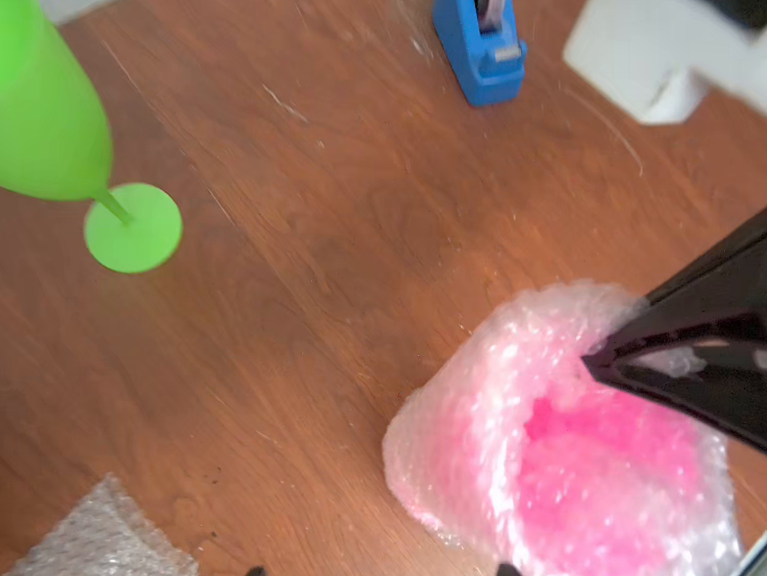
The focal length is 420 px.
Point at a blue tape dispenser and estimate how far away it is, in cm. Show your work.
Pixel: (474, 0)
Endpoints: (441, 40), (514, 20)
Apparent span = sqrt((514 - 441)^2 + (40 - 20)^2) = 76 px
Real span: about 6.6 cm
Depth = focal length * real span / apparent span = 420 * 6.6 / 76 = 36.5 cm
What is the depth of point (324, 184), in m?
0.36
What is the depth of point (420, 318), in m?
0.34
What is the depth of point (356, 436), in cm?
31.7
